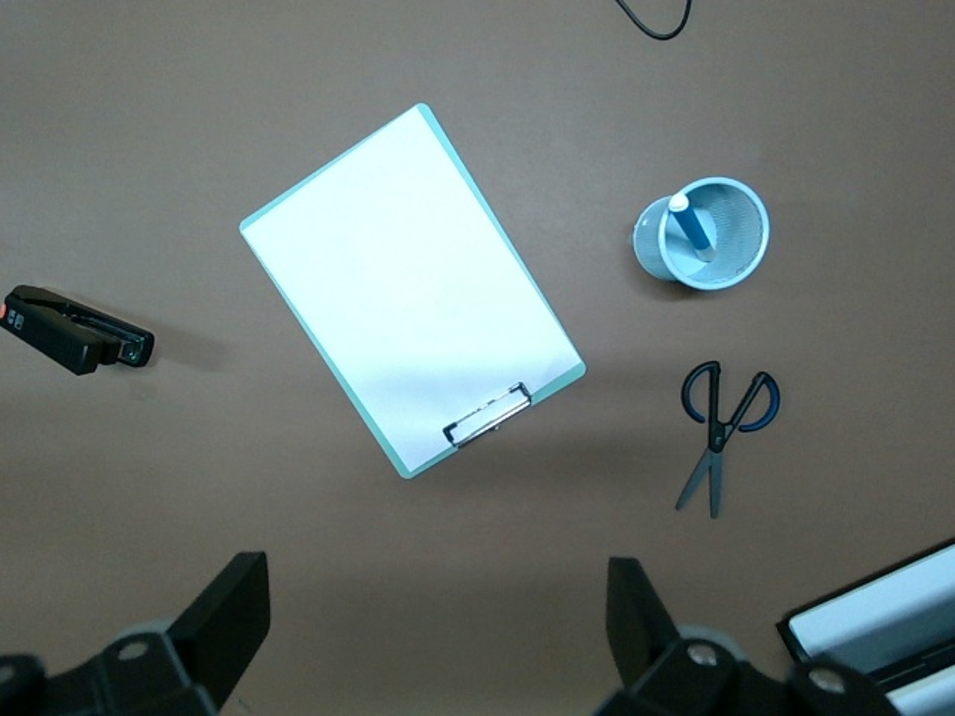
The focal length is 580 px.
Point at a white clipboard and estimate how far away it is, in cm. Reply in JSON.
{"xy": [385, 252], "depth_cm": 57.0}
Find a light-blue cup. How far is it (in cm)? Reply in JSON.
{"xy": [711, 246], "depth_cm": 54.1}
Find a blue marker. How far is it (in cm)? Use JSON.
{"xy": [684, 215], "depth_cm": 46.4}
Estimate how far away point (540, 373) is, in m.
0.581
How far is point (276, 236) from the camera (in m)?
0.572
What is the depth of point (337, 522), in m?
0.612
